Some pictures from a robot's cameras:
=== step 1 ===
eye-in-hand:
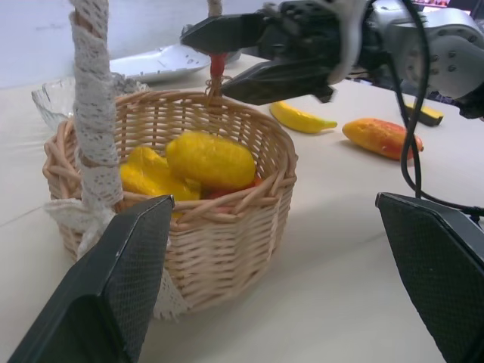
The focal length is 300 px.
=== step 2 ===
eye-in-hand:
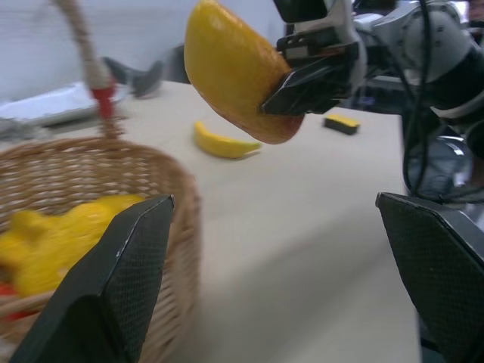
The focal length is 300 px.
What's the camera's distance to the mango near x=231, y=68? 7.1 in from the camera.
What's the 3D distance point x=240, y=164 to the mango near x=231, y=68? Estimated: 10.8 in.
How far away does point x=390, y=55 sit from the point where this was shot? It's about 9.7 in away.
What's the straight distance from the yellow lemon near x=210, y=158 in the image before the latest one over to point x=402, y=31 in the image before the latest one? Straight line: 7.0 in.
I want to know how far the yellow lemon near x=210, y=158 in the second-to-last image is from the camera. Its depth is about 9.8 in.
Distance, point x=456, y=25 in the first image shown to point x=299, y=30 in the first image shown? Around 4.8 in, point to point.
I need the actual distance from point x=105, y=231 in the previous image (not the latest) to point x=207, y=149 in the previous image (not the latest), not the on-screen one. Straight line: 7.4 in.
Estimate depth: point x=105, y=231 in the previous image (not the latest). The camera is 2.8 in from point x=105, y=231 in the previous image (not the latest).
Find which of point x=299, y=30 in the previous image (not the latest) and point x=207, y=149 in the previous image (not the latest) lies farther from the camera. Point x=207, y=149 in the previous image (not the latest) is the farther one.
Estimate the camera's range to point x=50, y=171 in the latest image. The camera is 10.9 in from point x=50, y=171 in the latest image.
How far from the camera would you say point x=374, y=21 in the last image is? About 10.2 in.
